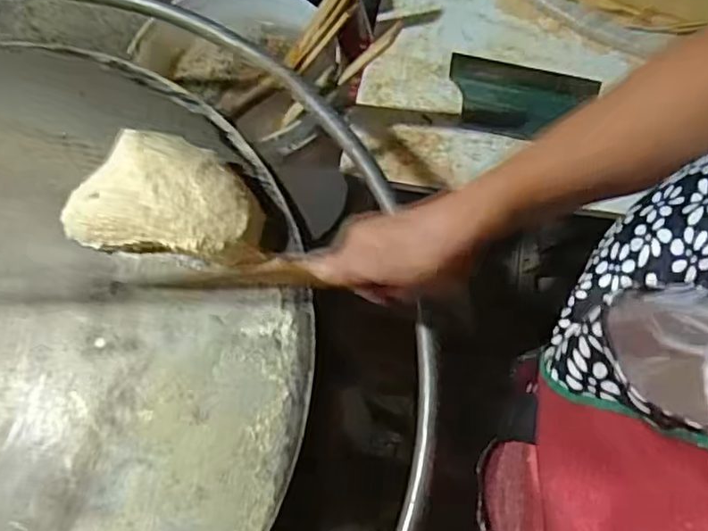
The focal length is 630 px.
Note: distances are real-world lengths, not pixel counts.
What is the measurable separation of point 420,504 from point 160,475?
7.73 inches

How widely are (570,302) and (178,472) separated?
0.338 meters

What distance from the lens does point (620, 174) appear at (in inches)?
14.80

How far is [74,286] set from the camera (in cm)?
53.5

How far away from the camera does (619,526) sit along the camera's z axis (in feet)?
0.628

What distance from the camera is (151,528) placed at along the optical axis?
457 mm

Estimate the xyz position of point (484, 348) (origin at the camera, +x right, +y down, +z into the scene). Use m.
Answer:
(0.276, 0.176, 1.294)

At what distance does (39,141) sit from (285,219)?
239mm

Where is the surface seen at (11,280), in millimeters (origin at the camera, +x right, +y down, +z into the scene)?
(-278, 14, 540)

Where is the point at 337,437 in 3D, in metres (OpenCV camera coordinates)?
(-0.034, 0.370, 1.335)

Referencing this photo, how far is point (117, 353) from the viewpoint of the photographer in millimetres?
513

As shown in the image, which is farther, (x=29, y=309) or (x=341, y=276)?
(x=29, y=309)

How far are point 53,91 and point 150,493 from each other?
387 millimetres

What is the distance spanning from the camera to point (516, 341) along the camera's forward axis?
4.257ft

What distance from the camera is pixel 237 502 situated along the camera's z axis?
1.509 ft

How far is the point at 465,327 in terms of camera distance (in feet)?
4.232

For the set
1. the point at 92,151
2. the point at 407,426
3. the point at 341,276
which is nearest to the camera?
the point at 341,276

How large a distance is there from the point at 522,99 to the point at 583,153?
17.40 inches

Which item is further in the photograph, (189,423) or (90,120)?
(90,120)

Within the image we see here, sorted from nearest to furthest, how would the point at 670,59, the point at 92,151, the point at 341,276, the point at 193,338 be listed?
1. the point at 670,59
2. the point at 341,276
3. the point at 193,338
4. the point at 92,151

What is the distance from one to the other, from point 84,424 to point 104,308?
9.3 centimetres

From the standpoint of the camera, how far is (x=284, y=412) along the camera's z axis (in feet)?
1.585
